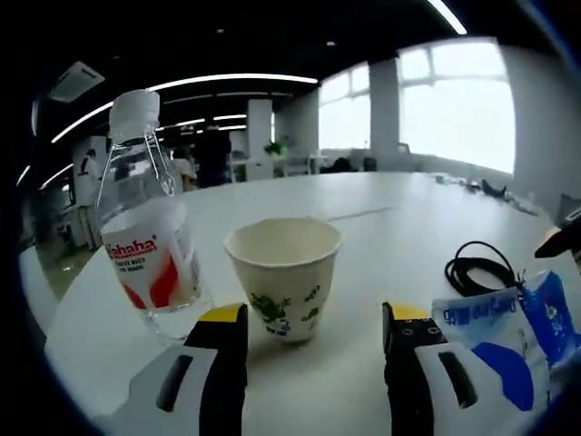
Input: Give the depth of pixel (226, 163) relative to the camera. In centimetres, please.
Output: 229.4 centimetres
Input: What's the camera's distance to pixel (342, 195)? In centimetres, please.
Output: 55.7 centimetres
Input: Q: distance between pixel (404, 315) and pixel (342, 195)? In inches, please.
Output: 19.4 inches
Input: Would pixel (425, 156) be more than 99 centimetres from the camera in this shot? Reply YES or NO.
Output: YES
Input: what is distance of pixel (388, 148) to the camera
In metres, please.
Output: 1.379 metres
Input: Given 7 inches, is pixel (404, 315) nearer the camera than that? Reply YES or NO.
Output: YES
